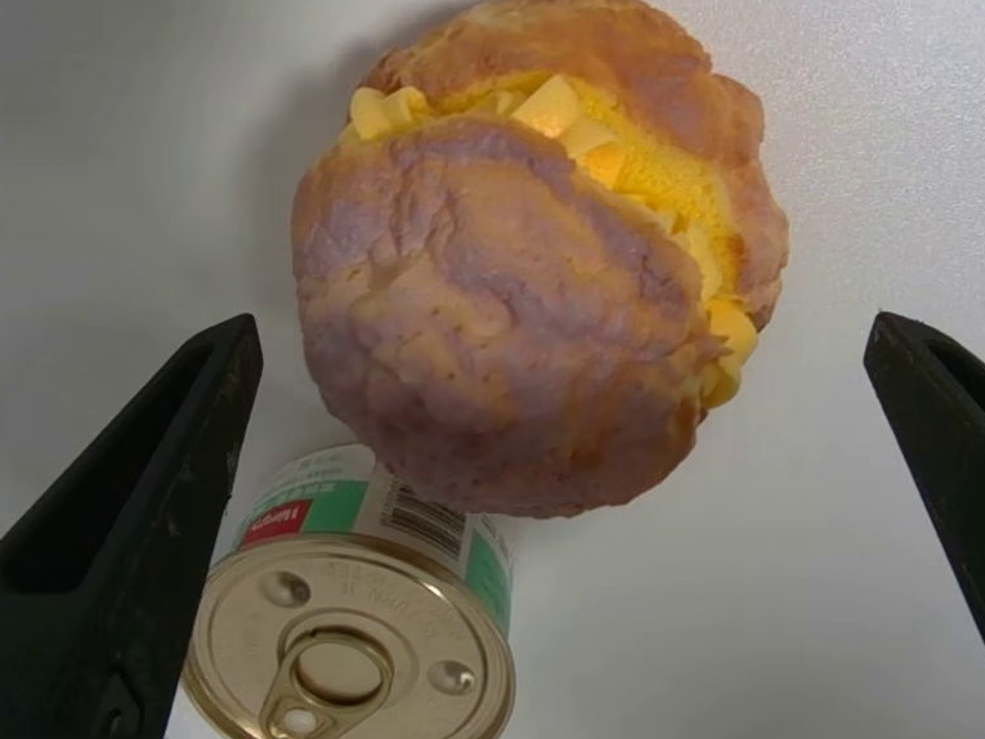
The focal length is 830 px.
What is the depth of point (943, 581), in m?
0.186
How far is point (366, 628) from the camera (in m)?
0.158
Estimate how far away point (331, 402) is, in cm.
11.6
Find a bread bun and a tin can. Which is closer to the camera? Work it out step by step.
Bread bun: at (542, 222), depth ≈ 9.9 cm
Tin can: at (348, 663), depth ≈ 16.2 cm
Comparison: 9.9 < 16.2
Closer: bread bun
